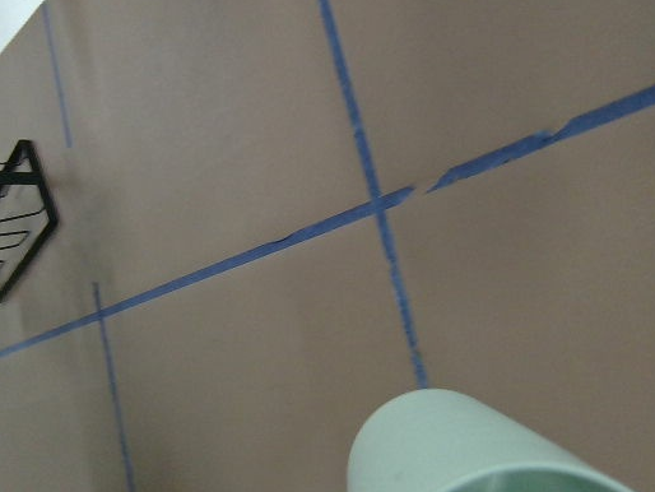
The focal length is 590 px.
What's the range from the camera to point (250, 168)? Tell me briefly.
Around 512 mm.
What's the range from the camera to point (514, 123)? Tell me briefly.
Around 367 mm.
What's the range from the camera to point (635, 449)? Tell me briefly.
Around 334 mm.
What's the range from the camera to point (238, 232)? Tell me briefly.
Around 524 mm.
